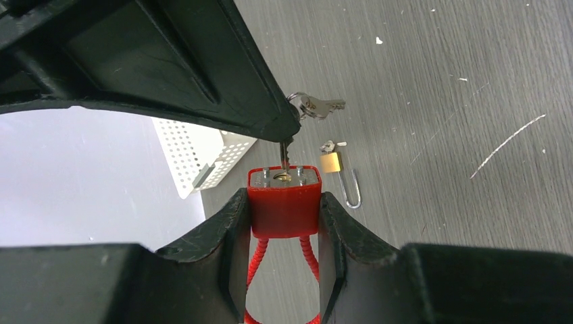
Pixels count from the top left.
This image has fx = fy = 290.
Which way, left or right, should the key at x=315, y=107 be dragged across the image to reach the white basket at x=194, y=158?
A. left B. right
A. left

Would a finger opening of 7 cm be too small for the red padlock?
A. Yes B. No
B. No

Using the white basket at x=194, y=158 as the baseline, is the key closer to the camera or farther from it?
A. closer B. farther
A. closer

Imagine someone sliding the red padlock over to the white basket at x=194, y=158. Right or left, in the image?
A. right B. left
B. left

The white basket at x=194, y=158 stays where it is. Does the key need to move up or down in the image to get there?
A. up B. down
B. down

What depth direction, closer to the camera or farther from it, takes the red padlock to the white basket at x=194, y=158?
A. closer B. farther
B. farther

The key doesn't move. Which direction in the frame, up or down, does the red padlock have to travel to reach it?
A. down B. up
B. up

